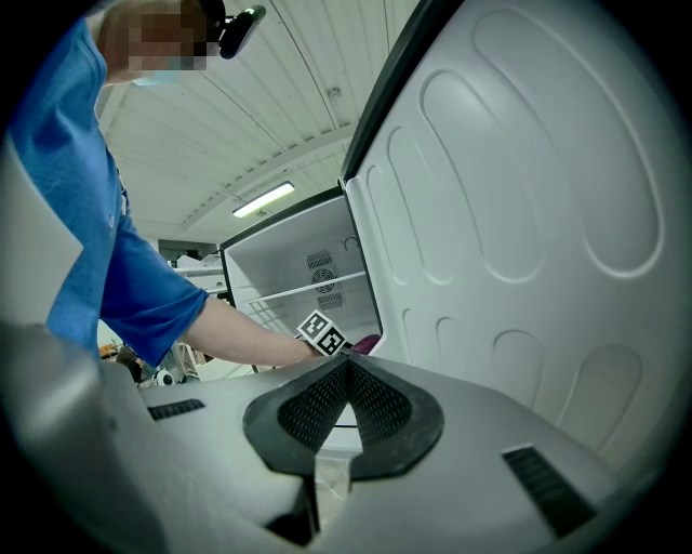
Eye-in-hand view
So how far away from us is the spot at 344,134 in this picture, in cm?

166.9

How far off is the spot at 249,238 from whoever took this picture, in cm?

36.6

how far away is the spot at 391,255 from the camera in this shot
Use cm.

19.4

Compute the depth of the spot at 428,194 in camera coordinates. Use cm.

11.5

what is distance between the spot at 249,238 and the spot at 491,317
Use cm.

45.7

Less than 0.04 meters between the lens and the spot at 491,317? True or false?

false

